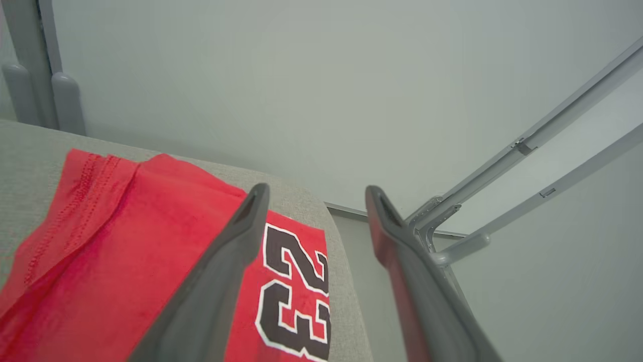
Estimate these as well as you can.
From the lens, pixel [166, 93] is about 0.472m away.
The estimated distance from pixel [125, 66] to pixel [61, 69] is 0.120m.
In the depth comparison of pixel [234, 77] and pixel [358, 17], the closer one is pixel [358, 17].
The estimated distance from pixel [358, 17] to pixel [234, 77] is 0.236m.
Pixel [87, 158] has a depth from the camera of 0.159m.
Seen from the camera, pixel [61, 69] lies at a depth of 0.421m.
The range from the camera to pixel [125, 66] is 0.429m.
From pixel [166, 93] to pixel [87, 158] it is 0.376m.
